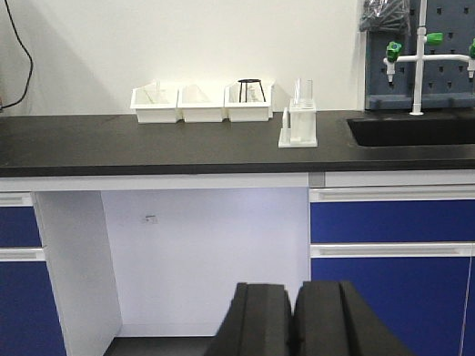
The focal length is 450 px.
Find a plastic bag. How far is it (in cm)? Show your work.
Position in the image: (387, 8)
Edges: (362, 12), (409, 12)
Apparent size = 409 - 362 = 47 px
Real size: about 15.5 cm
Distance from the camera = focal length * real size / apparent size = 450 * 15.5 / 47 = 148.4 cm
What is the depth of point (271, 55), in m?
1.674
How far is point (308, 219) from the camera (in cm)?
111.2
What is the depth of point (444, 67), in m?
1.637
